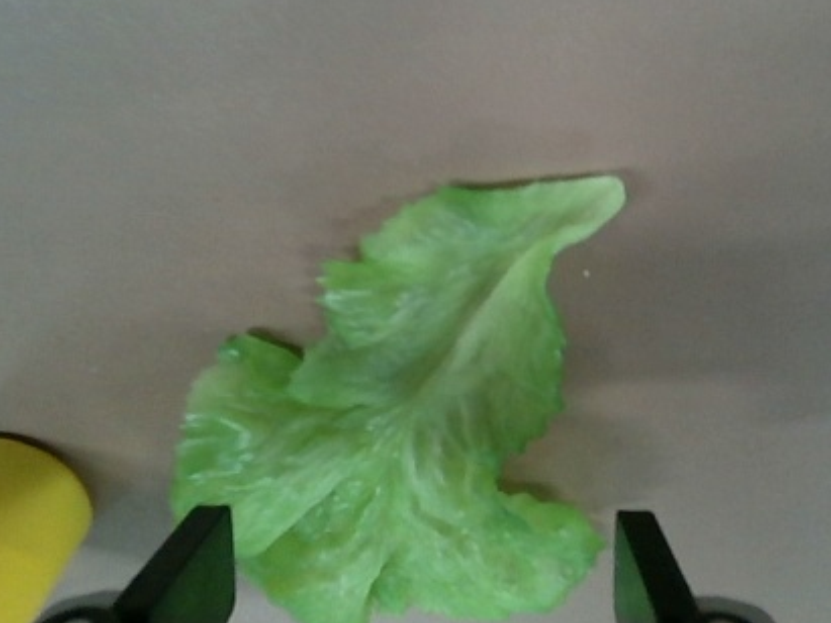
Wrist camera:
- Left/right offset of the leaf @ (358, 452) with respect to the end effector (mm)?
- left: 21 mm
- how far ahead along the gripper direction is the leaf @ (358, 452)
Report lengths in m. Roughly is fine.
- about 0.04 m
